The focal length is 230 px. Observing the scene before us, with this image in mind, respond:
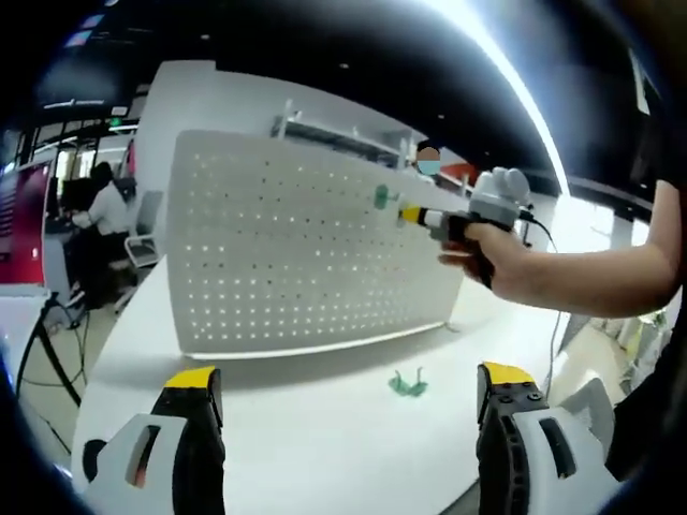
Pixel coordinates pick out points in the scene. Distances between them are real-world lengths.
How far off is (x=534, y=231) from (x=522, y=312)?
4451mm

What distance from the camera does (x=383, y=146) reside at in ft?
8.339

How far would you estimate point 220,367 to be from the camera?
1.060ft

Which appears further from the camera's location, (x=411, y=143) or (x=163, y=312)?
(x=411, y=143)

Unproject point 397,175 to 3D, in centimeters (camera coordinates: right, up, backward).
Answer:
(9.5, 16.3, -39.9)

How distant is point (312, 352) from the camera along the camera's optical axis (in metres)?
0.433

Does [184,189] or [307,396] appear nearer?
[184,189]

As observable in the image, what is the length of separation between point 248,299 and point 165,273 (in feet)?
1.729

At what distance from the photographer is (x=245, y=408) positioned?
0.853ft

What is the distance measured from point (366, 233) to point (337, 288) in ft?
0.367

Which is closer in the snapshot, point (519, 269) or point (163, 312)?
point (519, 269)

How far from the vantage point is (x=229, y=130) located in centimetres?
206.0

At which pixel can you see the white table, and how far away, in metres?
[311,418], 0.274 metres

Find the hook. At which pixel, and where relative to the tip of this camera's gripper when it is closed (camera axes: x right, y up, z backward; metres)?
(381,196), offset (0.065, 0.169, -0.272)

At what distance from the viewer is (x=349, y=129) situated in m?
2.810

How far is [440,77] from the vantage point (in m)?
1.865

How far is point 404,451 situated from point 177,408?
30.7cm

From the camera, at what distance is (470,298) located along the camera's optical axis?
92.6 centimetres

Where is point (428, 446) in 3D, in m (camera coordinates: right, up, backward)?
(0.120, -0.270, -0.237)
